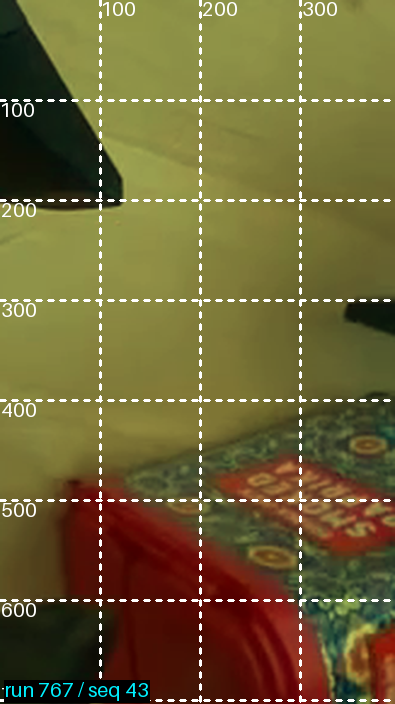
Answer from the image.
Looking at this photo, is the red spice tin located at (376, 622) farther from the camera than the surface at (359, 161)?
No

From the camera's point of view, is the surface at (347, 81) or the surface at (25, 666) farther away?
The surface at (347, 81)

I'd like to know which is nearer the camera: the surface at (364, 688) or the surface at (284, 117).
The surface at (364, 688)

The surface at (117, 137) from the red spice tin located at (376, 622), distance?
Around 9.5 cm

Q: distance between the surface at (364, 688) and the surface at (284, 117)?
Around 11.3 cm

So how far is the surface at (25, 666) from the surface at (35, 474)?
Around 6.1 cm

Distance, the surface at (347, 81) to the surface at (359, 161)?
Around 1.9 cm

